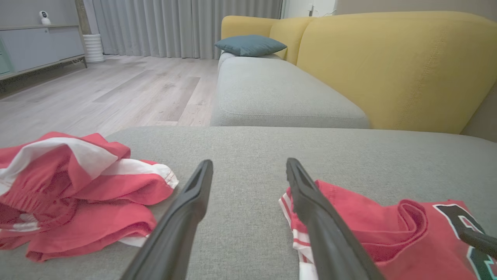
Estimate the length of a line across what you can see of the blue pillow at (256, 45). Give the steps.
Physical span ~ 63.9 cm
Edge pixels: (215, 45), (285, 45)
Span in pixels = 285 - 215 = 70 px
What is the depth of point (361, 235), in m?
0.15
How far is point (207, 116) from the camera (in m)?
1.35
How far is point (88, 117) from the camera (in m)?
1.22
